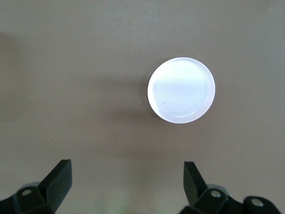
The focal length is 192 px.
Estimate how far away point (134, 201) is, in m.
0.633
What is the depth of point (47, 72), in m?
0.534
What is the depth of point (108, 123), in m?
0.568
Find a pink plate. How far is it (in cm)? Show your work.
Position in the image: (181, 90)
Opposite edges: (147, 90), (215, 90)
Span in the image = 215 − 147 = 68 px
Real span ≈ 18.5 cm
Distance = focal length × real span ÷ span in the image = 192 × 18.5 ÷ 68 = 52.2 cm
